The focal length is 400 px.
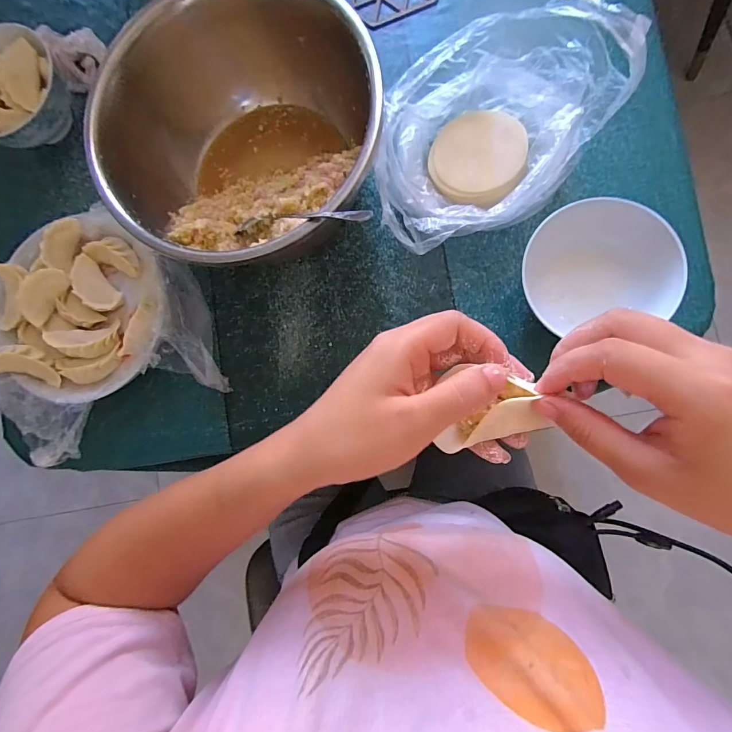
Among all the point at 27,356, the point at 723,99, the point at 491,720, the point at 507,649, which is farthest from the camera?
the point at 723,99

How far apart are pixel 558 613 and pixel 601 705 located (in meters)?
0.043

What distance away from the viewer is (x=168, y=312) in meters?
0.404

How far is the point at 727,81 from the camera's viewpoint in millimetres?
1078

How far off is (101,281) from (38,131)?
175 mm

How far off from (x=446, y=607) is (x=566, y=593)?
0.237 feet

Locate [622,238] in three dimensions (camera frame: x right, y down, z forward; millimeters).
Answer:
(220, -108, 344)

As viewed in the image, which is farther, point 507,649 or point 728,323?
point 728,323

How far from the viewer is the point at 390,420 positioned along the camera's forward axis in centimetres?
17.7

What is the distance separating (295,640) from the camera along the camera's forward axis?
0.212 meters

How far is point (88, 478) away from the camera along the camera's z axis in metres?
1.487

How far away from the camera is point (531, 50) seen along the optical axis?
1.199ft

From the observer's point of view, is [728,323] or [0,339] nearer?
[0,339]

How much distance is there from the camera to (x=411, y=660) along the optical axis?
8.10 inches

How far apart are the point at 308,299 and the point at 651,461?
337 millimetres

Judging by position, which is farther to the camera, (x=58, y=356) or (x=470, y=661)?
(x=58, y=356)

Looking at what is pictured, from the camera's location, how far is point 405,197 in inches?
14.89

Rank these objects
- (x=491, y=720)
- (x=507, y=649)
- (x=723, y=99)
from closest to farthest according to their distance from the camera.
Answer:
1. (x=491, y=720)
2. (x=507, y=649)
3. (x=723, y=99)

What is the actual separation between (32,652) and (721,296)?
5.200 ft

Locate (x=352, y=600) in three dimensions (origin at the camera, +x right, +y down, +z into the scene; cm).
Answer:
(-0.7, 13.4, 22.8)

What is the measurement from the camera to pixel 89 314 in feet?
1.425

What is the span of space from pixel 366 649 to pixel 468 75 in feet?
1.480

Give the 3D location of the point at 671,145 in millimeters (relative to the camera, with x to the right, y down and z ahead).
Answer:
(297, -214, 392)
